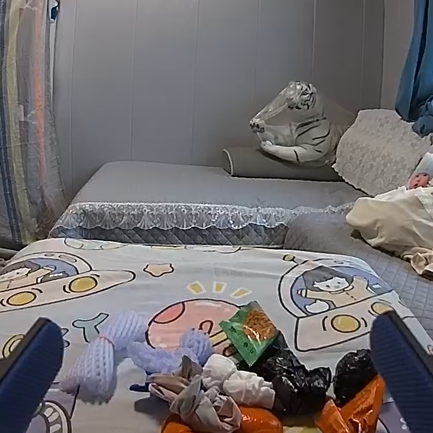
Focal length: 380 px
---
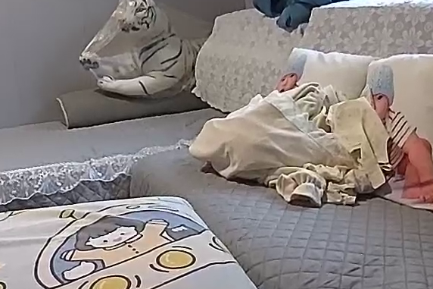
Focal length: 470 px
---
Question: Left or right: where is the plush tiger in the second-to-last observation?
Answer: right

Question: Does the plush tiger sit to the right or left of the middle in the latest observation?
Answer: left

